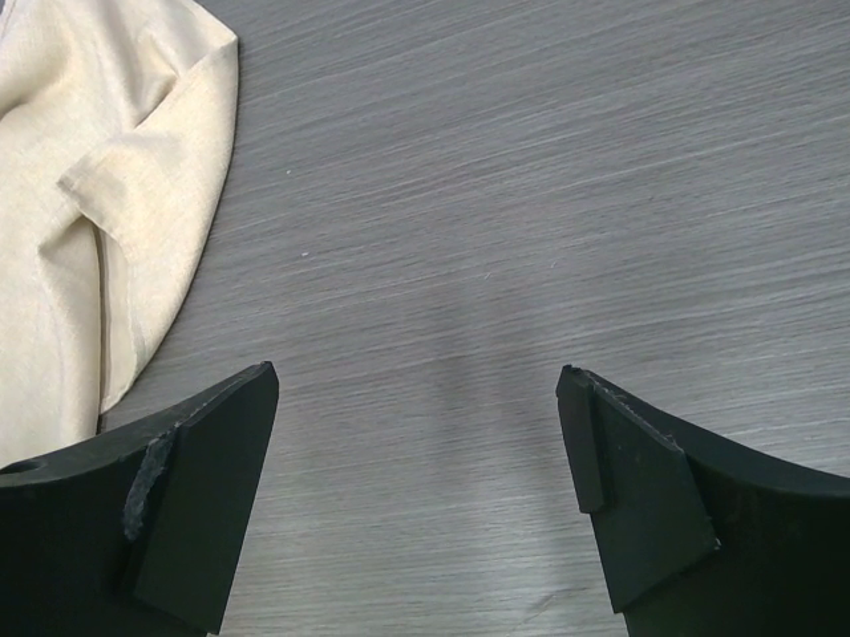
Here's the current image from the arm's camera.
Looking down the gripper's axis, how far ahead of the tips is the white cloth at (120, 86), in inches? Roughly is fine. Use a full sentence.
Along where the gripper points, the separation between its tips and the white cloth at (120, 86) is 12 inches.
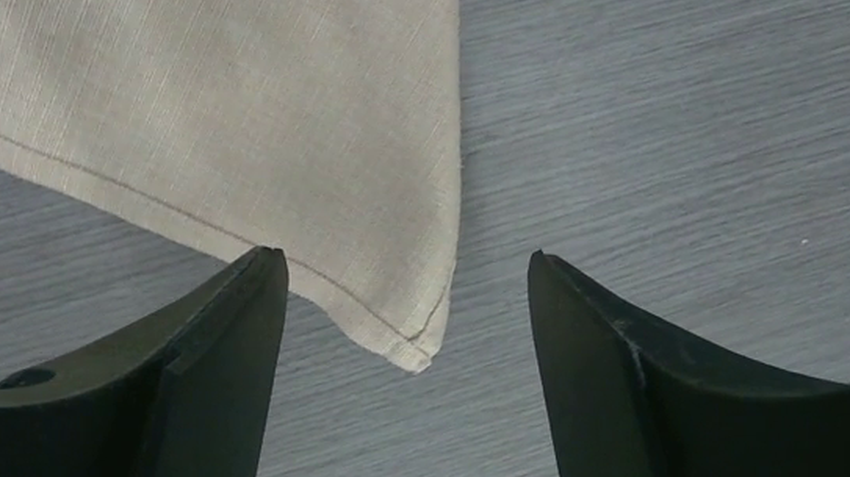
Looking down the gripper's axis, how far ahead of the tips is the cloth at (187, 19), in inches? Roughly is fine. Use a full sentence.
Along where the gripper points, the separation between its tips and the cloth at (187, 19) is 3 inches.
